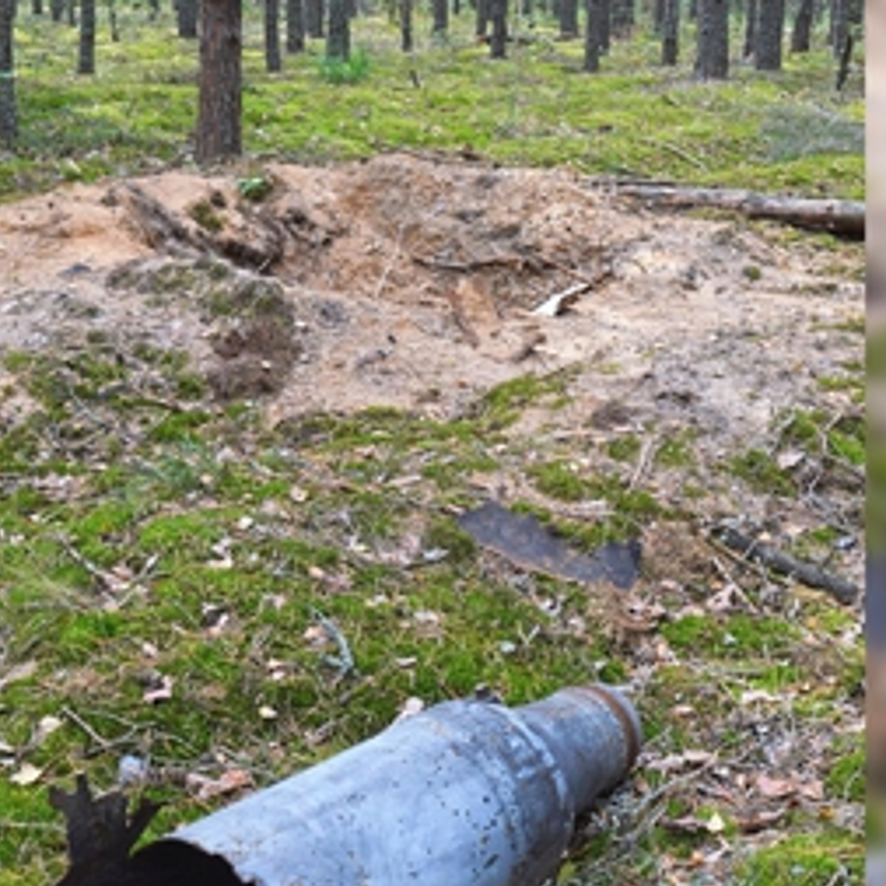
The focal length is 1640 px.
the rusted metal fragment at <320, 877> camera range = 1995 millimeters
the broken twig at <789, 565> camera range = 3432 millimeters
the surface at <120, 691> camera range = 2714 millimeters
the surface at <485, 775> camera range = 2230 millimeters
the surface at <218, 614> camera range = 2975 millimeters
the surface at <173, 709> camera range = 2704 millimeters
